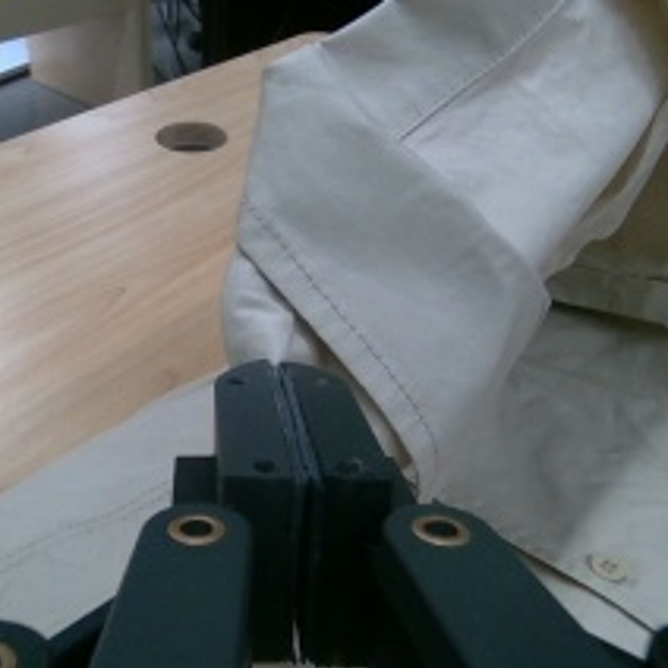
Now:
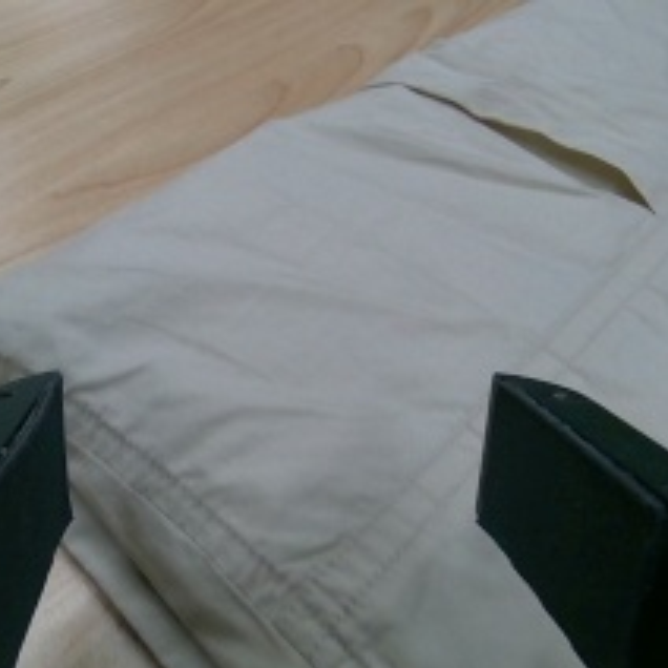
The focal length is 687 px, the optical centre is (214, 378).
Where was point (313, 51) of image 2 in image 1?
[205, 337]
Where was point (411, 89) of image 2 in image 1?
hidden
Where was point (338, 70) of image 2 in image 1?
[224, 354]
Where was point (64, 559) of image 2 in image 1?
out of view
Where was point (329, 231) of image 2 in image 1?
hidden
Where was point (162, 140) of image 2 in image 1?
[68, 437]
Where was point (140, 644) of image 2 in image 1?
out of view
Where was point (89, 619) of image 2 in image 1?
out of view
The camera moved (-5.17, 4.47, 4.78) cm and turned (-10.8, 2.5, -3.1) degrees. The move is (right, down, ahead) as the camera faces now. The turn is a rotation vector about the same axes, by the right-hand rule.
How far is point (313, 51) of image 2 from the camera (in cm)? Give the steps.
Match in image 1: (205, 337)
Lens distortion: small
With the camera's turn undone = (205, 337) rotated by (10.8, -2.5, 3.1) degrees = (180, 203)
Disparity in y = 203 - 51 = 152 px
Pixels from centre = 203 - 378 = -175 px
Depth = (focal length × move down - pixels from centre × move ahead) / disparity = (687 × 4.47 - (-175) × 4.78) / 152 = (3070.89 - (-836.5)) / 152 = 3907.39 / 152 = 25.7 cm
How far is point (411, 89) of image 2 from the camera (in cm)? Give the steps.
Match in image 1: hidden, so can't triangulate
Depth by eye ≈ 21.9 cm
